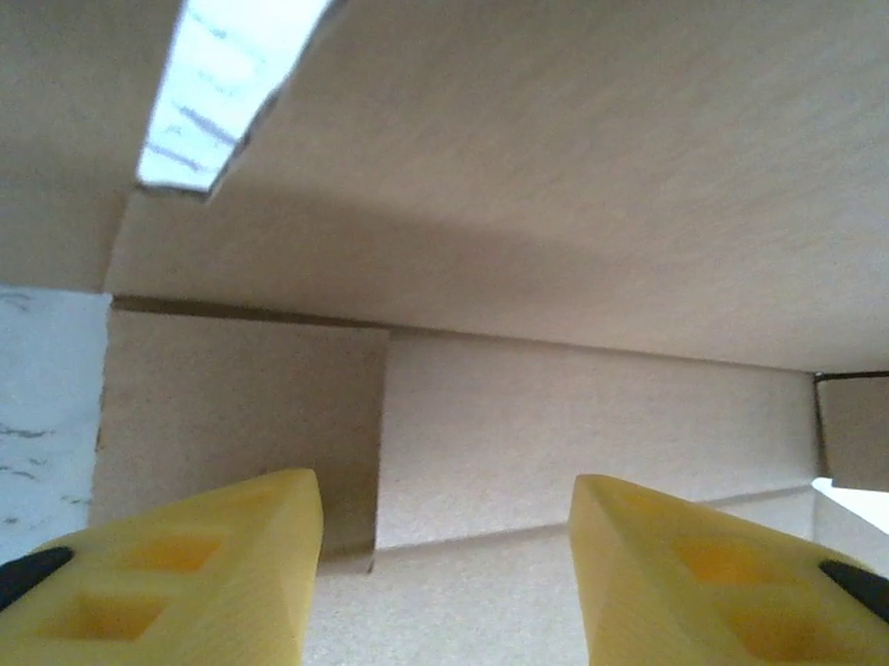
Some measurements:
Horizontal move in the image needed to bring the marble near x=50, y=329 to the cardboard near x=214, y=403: right.
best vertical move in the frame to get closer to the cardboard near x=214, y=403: up
